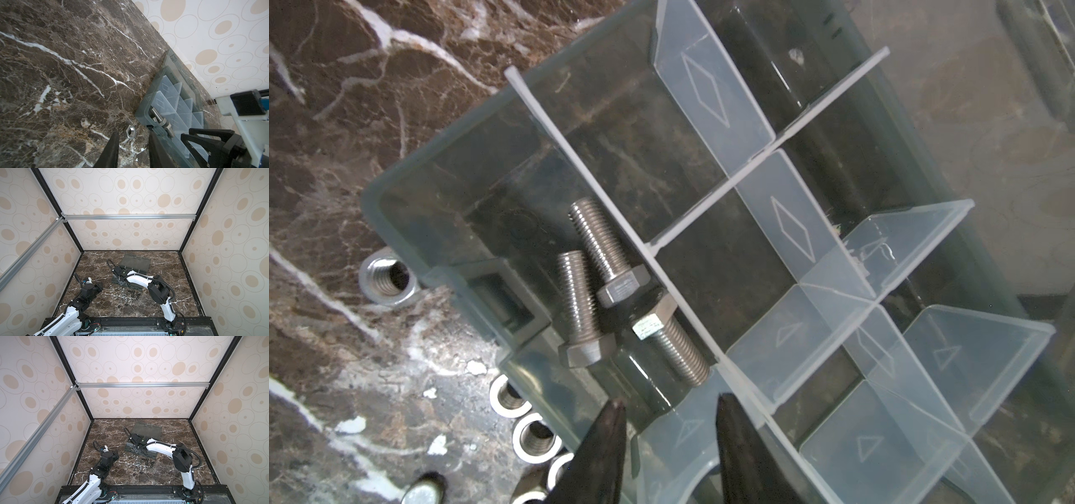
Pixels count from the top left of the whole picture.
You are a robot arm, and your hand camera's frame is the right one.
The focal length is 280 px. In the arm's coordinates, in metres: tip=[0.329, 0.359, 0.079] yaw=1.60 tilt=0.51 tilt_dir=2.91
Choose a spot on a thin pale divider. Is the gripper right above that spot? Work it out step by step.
Thin pale divider: pixel (654, 247)
Going straight down, the gripper lands at: (652, 350)
Gap right in the image: about -0.004 m
Gap up in the image: about 0.051 m
Image right, in the arm's axes = (cos(yaw), sin(yaw)) = (cos(1.60), sin(1.60)) = (-0.029, 1.000)
Image up, in the arm's axes = (-sin(yaw), cos(yaw)) = (-1.000, -0.029)
Move = gap right * image right + gap up * image up = -0.004 * (-0.029, 1.000) + 0.051 * (-1.000, -0.029) = (-0.051, -0.005) m
Goal = tip + move = (0.329, 0.359) + (-0.051, -0.005) = (0.278, 0.354) m
Length of the move = sqrt((-0.051)^2 + (-0.005)^2) = 0.051 m
Lined up (within 0.02 m)? 0.051 >= 0.02, so no
